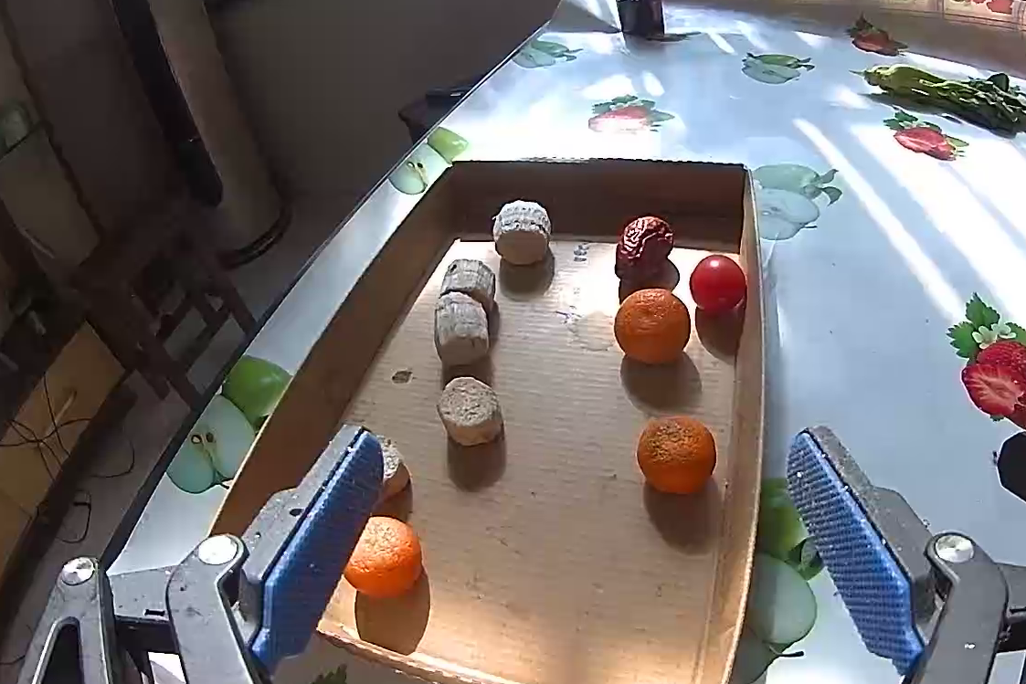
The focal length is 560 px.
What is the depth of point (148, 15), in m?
1.170
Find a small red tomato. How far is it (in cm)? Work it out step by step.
Pixel: (717, 283)
Endpoints: (704, 258), (730, 310)
Size in the image = sqrt((730 - 704)^2 + (310 - 258)^2) = 58 px
Actual size: about 3.0 cm
Depth = focal length * actual size / size in the image = 560 * 3.0 / 58 = 29.0 cm
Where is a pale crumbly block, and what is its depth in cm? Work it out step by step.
Pixel: (520, 230)
Endpoints: (521, 200), (521, 264)
Size in the image = 264 - 200 = 64 px
Actual size: about 3.9 cm
Depth = focal length * actual size / size in the image = 560 * 3.9 / 64 = 34.1 cm
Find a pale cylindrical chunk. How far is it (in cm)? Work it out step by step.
Pixel: (469, 407)
Endpoints: (440, 417), (498, 404)
Size in the image = sqrt((498 - 440)^2 + (417 - 404)^2) = 59 px
Actual size: about 2.6 cm
Depth = focal length * actual size / size in the image = 560 * 2.6 / 59 = 24.7 cm
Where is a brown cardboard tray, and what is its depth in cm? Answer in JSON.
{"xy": [580, 593], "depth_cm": 19.0}
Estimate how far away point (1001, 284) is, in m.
0.278
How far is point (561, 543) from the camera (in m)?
0.207
